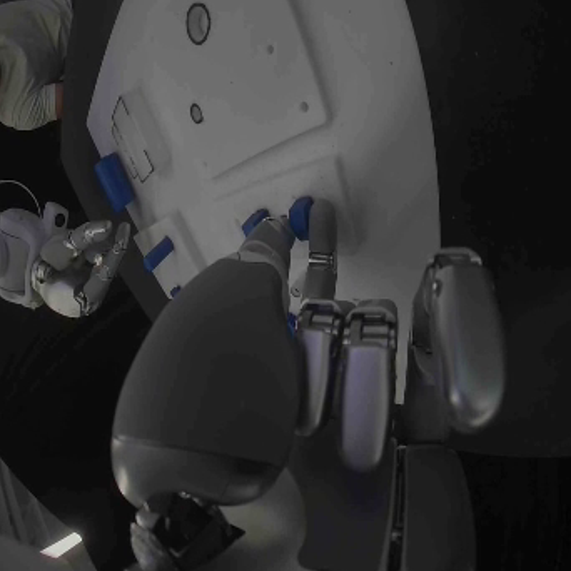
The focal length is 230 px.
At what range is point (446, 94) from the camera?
0.078 metres

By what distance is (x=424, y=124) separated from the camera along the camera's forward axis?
0.288ft

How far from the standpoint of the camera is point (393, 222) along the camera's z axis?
124 millimetres

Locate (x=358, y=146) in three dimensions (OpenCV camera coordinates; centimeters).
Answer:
(3.9, -5.9, 11.0)

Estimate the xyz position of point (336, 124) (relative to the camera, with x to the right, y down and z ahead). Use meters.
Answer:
(0.028, -0.069, 0.109)

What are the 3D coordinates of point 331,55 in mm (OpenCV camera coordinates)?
(23, -91, 90)

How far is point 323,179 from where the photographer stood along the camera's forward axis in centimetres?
12.4

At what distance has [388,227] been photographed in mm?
127

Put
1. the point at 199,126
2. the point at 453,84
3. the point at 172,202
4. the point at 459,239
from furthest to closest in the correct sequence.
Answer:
1. the point at 172,202
2. the point at 199,126
3. the point at 459,239
4. the point at 453,84

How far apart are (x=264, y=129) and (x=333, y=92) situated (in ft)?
0.141

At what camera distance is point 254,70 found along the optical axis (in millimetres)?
104

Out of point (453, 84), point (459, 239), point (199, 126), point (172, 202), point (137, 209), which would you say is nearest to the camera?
point (453, 84)

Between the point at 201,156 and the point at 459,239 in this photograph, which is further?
the point at 201,156

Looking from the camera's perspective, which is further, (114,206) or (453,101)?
(114,206)

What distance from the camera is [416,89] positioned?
8.1cm

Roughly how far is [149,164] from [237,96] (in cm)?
11.2

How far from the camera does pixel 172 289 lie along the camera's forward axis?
30.8cm

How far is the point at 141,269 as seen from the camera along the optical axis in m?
0.426

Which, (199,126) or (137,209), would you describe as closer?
(199,126)

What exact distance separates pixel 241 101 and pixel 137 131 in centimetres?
11.9

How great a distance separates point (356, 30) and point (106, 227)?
237 millimetres

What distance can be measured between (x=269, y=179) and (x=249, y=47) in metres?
0.067

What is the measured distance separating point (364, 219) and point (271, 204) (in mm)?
62
